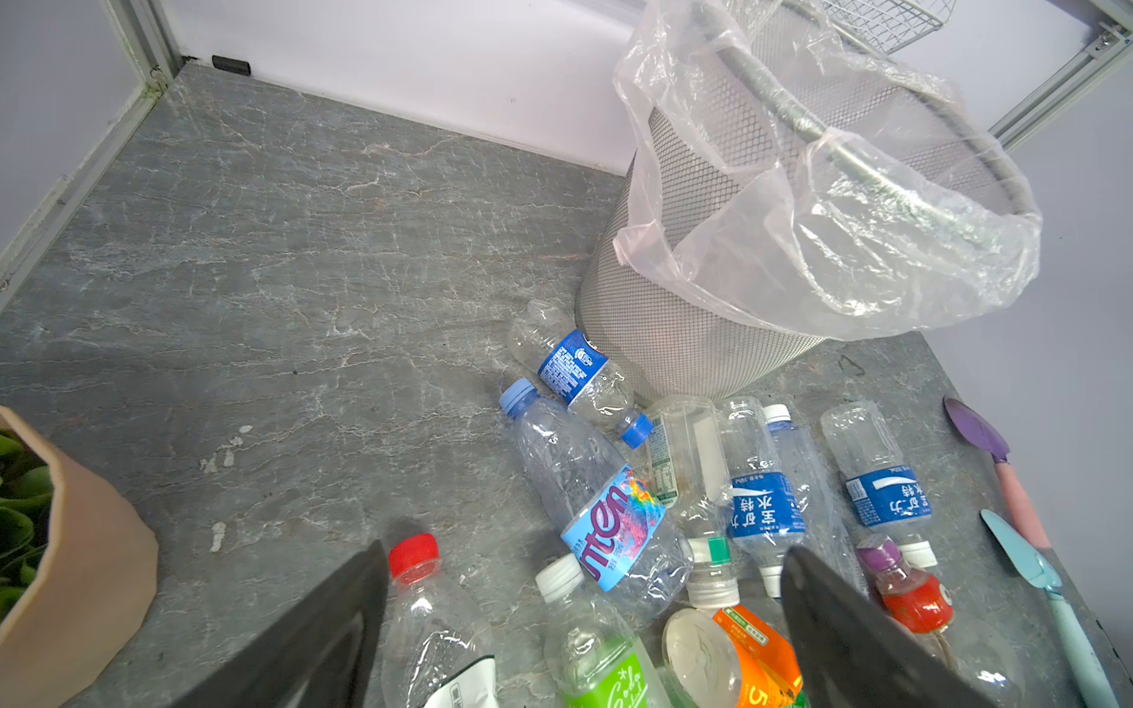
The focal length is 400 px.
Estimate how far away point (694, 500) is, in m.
0.340
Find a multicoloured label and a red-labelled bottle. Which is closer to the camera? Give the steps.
Multicoloured label: at (615, 524), depth: about 30.1 cm
Red-labelled bottle: at (914, 596), depth: about 36.9 cm
Compare the depths: 30.1 < 36.9
Closer: multicoloured label
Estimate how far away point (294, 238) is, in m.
0.386
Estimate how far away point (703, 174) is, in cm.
22.6
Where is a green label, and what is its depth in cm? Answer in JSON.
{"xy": [619, 684], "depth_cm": 24.6}
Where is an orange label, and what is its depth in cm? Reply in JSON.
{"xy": [753, 635], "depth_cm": 30.3}
